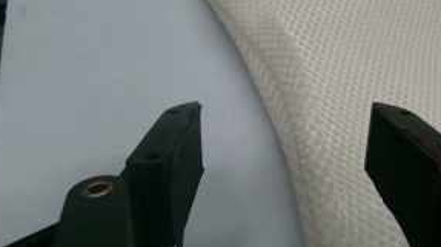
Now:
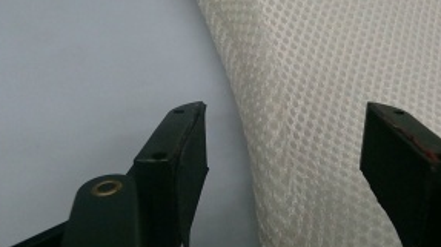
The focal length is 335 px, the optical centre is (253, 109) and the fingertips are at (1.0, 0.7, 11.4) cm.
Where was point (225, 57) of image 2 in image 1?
[262, 87]
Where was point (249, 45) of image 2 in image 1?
[288, 75]
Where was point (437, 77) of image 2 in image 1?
out of view
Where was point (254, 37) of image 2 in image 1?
[292, 69]
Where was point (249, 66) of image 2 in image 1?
[289, 93]
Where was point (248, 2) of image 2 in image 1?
[284, 40]
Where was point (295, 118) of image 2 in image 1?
[329, 140]
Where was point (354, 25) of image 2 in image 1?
[371, 65]
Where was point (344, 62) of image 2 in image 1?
[366, 95]
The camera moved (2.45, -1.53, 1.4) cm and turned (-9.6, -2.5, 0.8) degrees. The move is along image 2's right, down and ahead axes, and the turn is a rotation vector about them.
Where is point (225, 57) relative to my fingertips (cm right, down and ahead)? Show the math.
In image 1: (262, 87)
Lens distortion: small
With the camera's turn undone = (262, 87) rotated by (9.6, 2.5, -0.8) degrees = (276, 29)
Parallax in x = 276 - 225 = 51 px
Pixels from centre = 276 - 253 = 23 px
Depth = (focal length * move right - pixels from centre * move ahead) / parallax = (335 * 2.45 - 23 * 1.4) / 51 = (820.75 - 32.2) / 51 = 788.55 / 51 = 15.5 cm
Right of the camera = (x - centre x) * depth / focal length = (225 - 253) * 15.5 / 335 = -1.3 cm
Down from the camera = (y - centre y) * depth / focal length = (57 - 109) * 15.5 / 335 = -2.4 cm
From the fingertips = (right, down, depth) - fingertips = (-1.3, -2.4, 15.5) - (1.0, 0.7, 11.4) = (-2.3, -3.1, 4.1) cm
Between the fingers? no
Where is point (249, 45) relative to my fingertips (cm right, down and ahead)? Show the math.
In image 1: (288, 75)
Lens distortion: small
With the camera's turn undone = (288, 75) rotated by (9.6, 2.5, -0.8) degrees = (303, 16)
Parallax in x = 303 - 249 = 54 px
Pixels from centre = 303 - 253 = 50 px
Depth = (focal length * move right - pixels from centre * move ahead) / parallax = (335 * 2.45 - 50 * 1.4) / 54 = (820.75 - 70) / 54 = 750.75 / 54 = 13.9 cm
Right of the camera = (x - centre x) * depth / focal length = (249 - 253) * 13.9 / 335 = -0.2 cm
Down from the camera = (y - centre y) * depth / focal length = (45 - 109) * 13.9 / 335 = -2.7 cm
From the fingertips = (right, down, depth) - fingertips = (-0.2, -2.7, 13.9) - (1.0, 0.7, 11.4) = (-1.2, -3.4, 2.5) cm
Between the fingers? no
